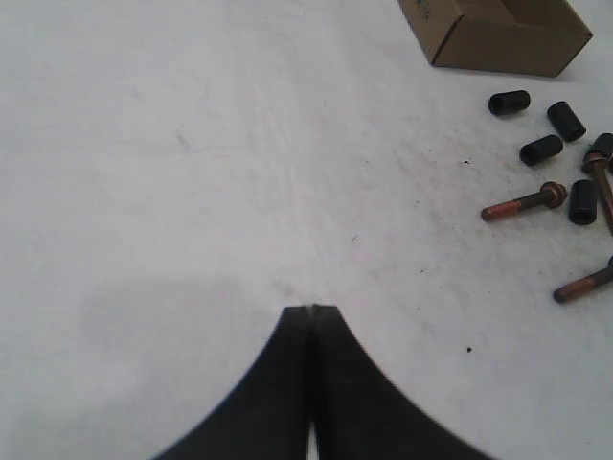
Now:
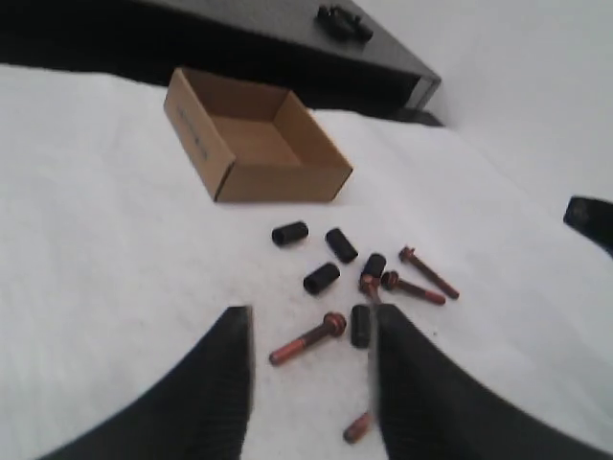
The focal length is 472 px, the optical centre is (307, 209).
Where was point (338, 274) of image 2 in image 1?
[561, 148]
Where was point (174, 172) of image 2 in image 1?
[393, 33]
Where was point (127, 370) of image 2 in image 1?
[356, 198]
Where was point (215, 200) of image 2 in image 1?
[433, 63]
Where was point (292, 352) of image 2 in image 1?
[507, 211]
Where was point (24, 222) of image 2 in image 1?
[271, 67]
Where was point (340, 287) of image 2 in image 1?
[560, 162]
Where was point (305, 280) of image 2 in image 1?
[522, 149]
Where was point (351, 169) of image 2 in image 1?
[589, 35]
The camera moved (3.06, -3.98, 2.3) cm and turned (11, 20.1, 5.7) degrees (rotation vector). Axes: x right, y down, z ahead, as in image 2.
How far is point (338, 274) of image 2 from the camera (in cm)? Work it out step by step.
Match in image 1: (561, 148)
Lens distortion: small
Without the rotation = (561, 148) rotated by (-11, -20.1, -5.7) degrees = (371, 227)
Parallax in y = 227 - 274 = -47 px
Pixels from centre = 227 - 209 = 18 px
Depth = (focal length * move down - pixels from centre * move ahead) / parallax = (472 * (-3.98) - 18 * 2.3) / (-47) = (-1878.56 - 41.4) / (-47) = -1919.96 / (-47) = 40.9 cm
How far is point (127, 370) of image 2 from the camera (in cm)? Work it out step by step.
Match in image 1: (356, 198)
Lens distortion: small
Without the rotation = (356, 198) rotated by (-11, -20.1, -5.7) degrees = (190, 295)
Parallax in y = 295 - 370 = -75 px
Pixels from centre = 295 - 209 = 86 px
Depth = (focal length * move down - pixels from centre * move ahead) / parallax = (472 * (-3.98) - 86 * 2.3) / (-75) = (-1878.56 - 197.8) / (-75) = -2076.36 / (-75) = 27.7 cm
